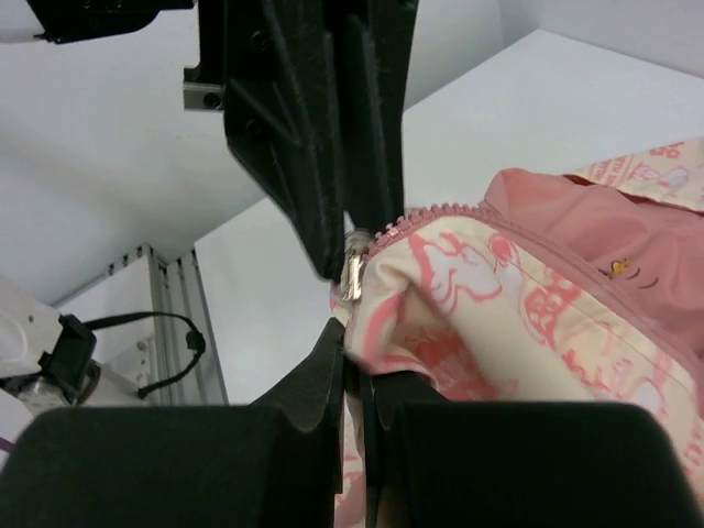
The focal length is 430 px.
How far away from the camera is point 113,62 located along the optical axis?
614 mm

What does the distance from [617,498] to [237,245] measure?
683mm

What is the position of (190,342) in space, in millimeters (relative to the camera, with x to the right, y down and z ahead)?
(-222, 96, 567)

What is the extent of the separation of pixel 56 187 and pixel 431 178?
59.0 cm

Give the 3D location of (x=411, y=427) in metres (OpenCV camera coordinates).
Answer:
(0.005, 0.014, 0.039)

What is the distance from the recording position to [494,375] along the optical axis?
0.342 ft

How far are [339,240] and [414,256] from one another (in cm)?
2.4

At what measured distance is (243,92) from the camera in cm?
14.2

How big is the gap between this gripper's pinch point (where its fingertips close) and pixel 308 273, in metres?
0.43

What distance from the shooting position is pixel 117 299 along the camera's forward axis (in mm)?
692

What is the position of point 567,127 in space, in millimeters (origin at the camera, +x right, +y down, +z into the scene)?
(273, -188, 565)

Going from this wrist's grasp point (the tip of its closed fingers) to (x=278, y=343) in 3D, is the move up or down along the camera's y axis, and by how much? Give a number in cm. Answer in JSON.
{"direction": "down", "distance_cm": 6.7}

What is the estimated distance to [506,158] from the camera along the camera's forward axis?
570 millimetres

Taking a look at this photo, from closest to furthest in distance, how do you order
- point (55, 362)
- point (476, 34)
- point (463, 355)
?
point (463, 355) → point (55, 362) → point (476, 34)

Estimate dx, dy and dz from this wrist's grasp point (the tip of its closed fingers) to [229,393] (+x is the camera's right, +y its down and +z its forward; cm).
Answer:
(-14.8, 12.1, 34.9)

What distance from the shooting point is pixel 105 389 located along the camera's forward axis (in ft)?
1.58

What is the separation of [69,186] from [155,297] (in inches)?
9.25

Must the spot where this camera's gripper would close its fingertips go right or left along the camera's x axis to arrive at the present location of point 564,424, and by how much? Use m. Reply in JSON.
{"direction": "right", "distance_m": 0.019}

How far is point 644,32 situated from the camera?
58.3 cm

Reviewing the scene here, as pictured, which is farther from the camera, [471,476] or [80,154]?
[80,154]

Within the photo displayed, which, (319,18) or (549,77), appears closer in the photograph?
(319,18)

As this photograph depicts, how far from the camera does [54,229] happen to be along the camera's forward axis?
722mm

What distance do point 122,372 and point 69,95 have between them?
0.40m

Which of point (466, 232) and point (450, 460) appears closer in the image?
point (450, 460)

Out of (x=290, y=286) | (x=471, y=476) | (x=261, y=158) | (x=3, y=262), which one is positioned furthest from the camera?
(x=3, y=262)

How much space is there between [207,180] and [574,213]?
2.012 ft

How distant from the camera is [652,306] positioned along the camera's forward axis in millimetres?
361
